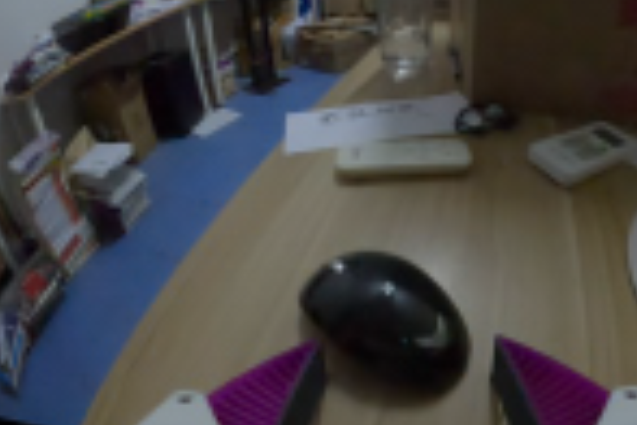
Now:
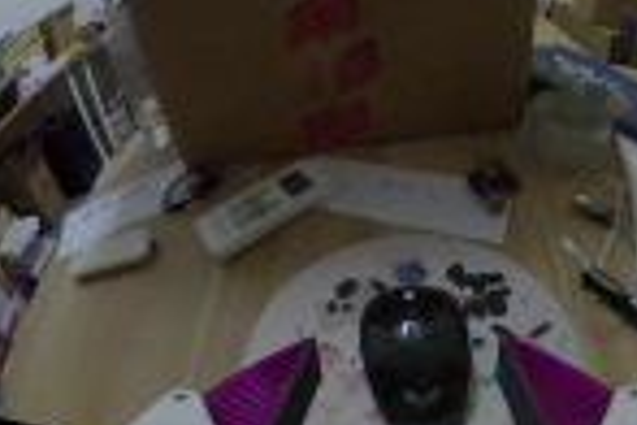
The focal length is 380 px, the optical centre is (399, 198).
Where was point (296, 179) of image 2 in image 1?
[607, 134]
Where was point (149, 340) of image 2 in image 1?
[507, 249]
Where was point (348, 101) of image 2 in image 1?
out of view
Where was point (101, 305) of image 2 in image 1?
[405, 209]
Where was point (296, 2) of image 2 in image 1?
out of view
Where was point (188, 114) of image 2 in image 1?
[503, 48]
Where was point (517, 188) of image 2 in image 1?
out of view
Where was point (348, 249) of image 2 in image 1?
out of view
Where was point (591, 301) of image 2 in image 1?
out of view
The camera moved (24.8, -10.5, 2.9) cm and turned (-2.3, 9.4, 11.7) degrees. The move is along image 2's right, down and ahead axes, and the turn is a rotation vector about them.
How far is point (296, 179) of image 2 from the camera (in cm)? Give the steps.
Match in image 1: (607, 134)
Lens distortion: too large to triangulate
Depth ≈ 36.5 cm
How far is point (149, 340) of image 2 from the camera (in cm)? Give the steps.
Match in image 1: (507, 249)
Lens distortion: too large to triangulate
Depth ≈ 24.9 cm
